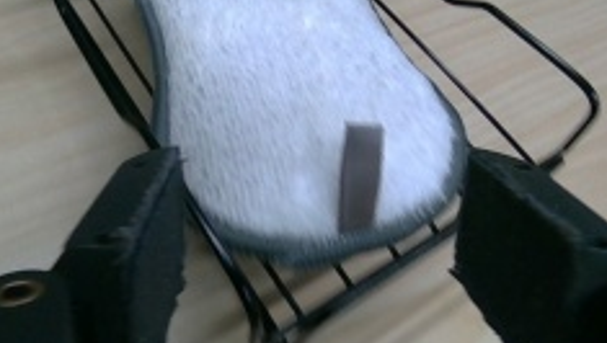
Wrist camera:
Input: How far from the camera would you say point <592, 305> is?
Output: 7.3cm
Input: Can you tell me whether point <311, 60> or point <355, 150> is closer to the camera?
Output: Point <355, 150>
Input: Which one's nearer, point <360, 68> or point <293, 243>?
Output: Point <293, 243>
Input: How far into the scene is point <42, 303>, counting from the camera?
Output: 6.4cm
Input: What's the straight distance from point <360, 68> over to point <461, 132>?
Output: 4.0cm
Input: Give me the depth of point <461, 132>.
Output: 18.5cm
